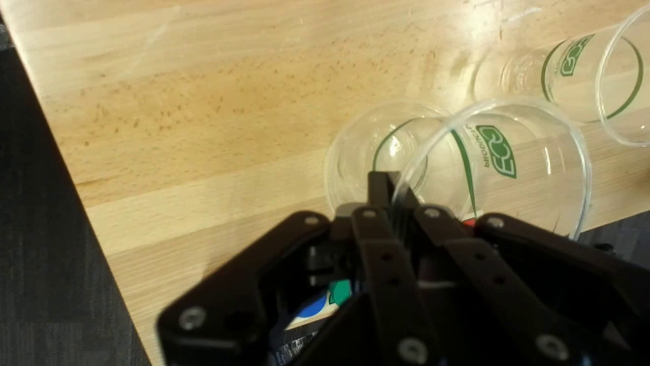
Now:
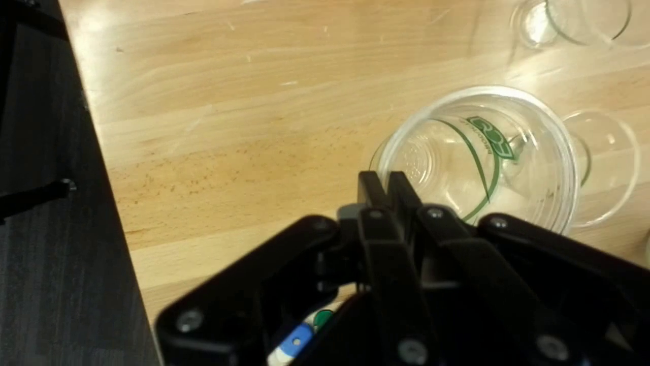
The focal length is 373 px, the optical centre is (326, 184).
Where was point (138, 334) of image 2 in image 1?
[97, 303]
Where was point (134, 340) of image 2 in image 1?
[92, 310]
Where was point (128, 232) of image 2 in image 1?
[80, 183]
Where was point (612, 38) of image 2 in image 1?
out of view
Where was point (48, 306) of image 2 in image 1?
out of view
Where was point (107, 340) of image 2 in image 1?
[60, 313]
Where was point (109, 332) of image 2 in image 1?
[62, 304]
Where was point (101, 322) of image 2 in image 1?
[50, 295]
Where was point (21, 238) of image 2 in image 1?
out of view
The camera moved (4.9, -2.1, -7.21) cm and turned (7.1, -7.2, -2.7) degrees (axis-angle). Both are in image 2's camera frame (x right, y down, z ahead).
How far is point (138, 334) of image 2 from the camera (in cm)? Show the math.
Match in image 1: (97, 303)
Lens distortion: small
Corrected for the turn = (97, 303) rotated by (-7.1, 7.2, 2.7) degrees = (143, 336)
Shift in x = 143 - 138 = 5 px, too small to triangulate
Depth by eye ~ 133.9 cm
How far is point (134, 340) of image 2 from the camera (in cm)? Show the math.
Match in image 1: (92, 310)
Lens distortion: small
Corrected for the turn = (92, 310) rotated by (-7.1, 7.2, 2.7) degrees = (137, 343)
Shift in x = 137 - 134 = 3 px, too small to triangulate
Depth by eye ~ 134.1 cm
